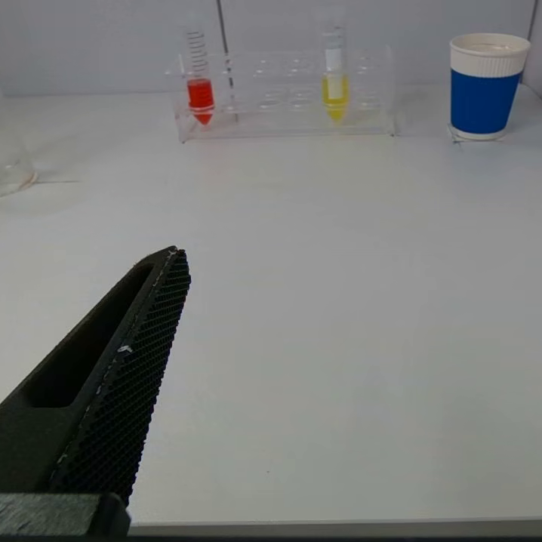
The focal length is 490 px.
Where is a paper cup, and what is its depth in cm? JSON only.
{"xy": [487, 53], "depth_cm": 45.6}
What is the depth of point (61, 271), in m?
0.363
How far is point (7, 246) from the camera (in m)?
0.391
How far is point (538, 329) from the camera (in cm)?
30.2
